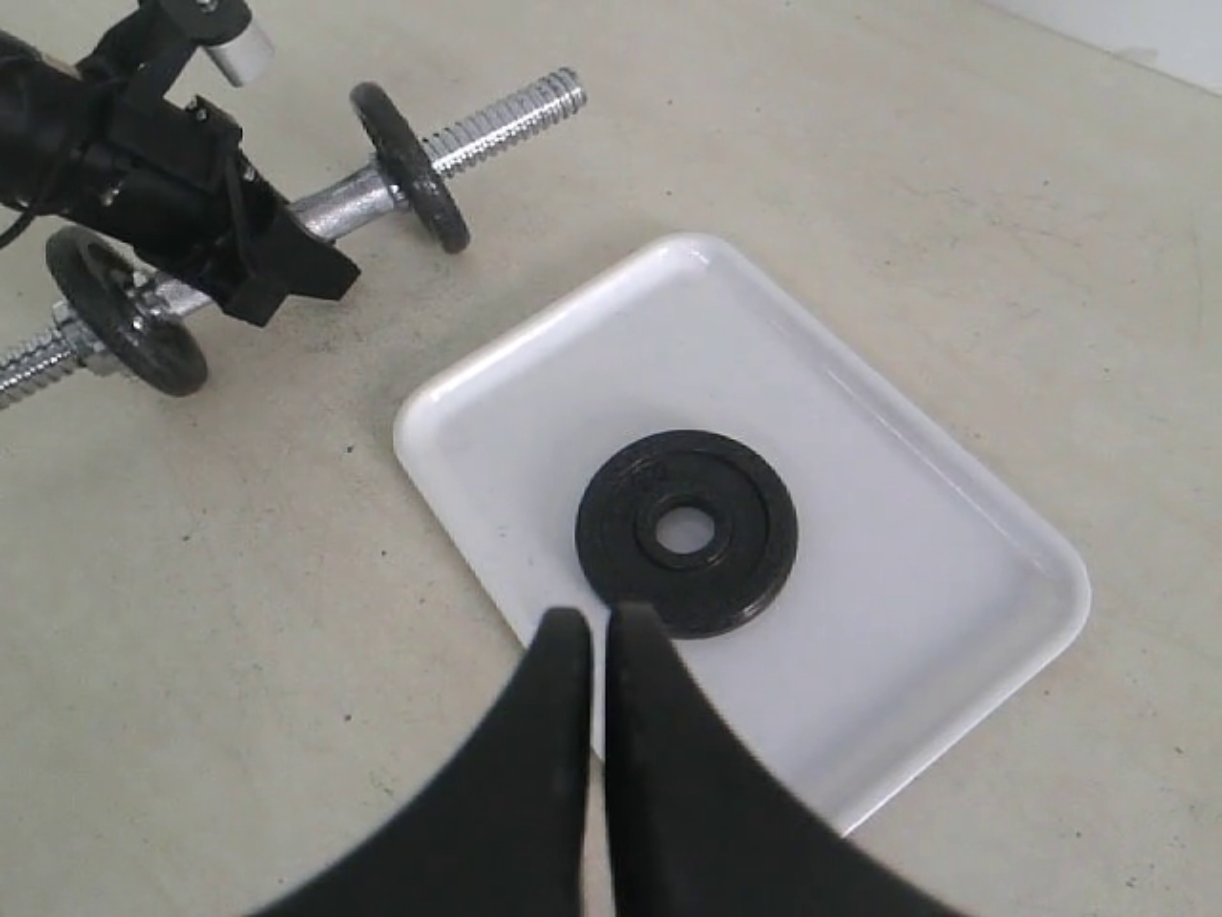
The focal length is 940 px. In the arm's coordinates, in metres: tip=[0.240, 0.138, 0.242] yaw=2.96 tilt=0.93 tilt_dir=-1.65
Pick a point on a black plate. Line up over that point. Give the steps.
Black plate: at (619, 526)
Going straight down, the gripper lands at: (679, 892)
Offset right in the image ≈ -0.021 m
Offset up in the image ≈ 0.134 m
Image right, in the arm's axes = (cos(yaw), sin(yaw)) = (cos(2.96), sin(2.96)) = (-0.984, 0.181)
Image up, in the arm's axes = (-sin(yaw), cos(yaw)) = (-0.181, -0.984)
Move = offset right × image right + offset up × image up = -0.021 × (-0.984, 0.181) + 0.134 × (-0.181, -0.984) = (-0.004, -0.136) m
New position = tip + move = (0.240, 0.138) + (-0.004, -0.136) = (0.236, 0.002) m
Length of the move = √((-0.004)² + (-0.136)²) = 0.136 m
Lined up to begin with (within 0.02 m)? 0.136 ≥ 0.02, so no
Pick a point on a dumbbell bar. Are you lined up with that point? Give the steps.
Dumbbell bar: at (497, 117)
Going straight down, the gripper lands at: (679, 892)
Offset right in the image ≈ -0.074 m
Offset up in the image ≈ 0.323 m
Image right, in the arm's axes = (cos(yaw), sin(yaw)) = (cos(2.96), sin(2.96)) = (-0.984, 0.181)
Image up, in the arm's axes = (-sin(yaw), cos(yaw)) = (-0.181, -0.984)
Move = offset right × image right + offset up × image up = -0.074 × (-0.984, 0.181) + 0.323 × (-0.181, -0.984) = (0.014, -0.331) m
New position = tip + move = (0.240, 0.138) + (0.014, -0.331) = (0.254, -0.193) m
Length of the move = √(0.014² + (-0.331)²) = 0.331 m
Lined up (within 0.02 m)? 0.331 ≥ 0.02, so no
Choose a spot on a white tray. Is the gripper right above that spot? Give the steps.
White tray: at (900, 572)
Going straight down, the gripper lands at: (679, 892)
Offset right in the image ≈ 0.093 m
Offset up in the image ≈ 0.116 m
Image right, in the arm's axes = (cos(yaw), sin(yaw)) = (cos(2.96), sin(2.96)) = (-0.984, 0.181)
Image up, in the arm's axes = (-sin(yaw), cos(yaw)) = (-0.181, -0.984)
Move = offset right × image right + offset up × image up = 0.093 × (-0.984, 0.181) + 0.116 × (-0.181, -0.984) = (-0.113, -0.097) m
New position = tip + move = (0.240, 0.138) + (-0.113, -0.097) = (0.127, 0.041) m
Length of the move = √((-0.113)² + (-0.097)²) = 0.149 m
Lined up (within 0.02 m)? 0.149 ≥ 0.02, so no
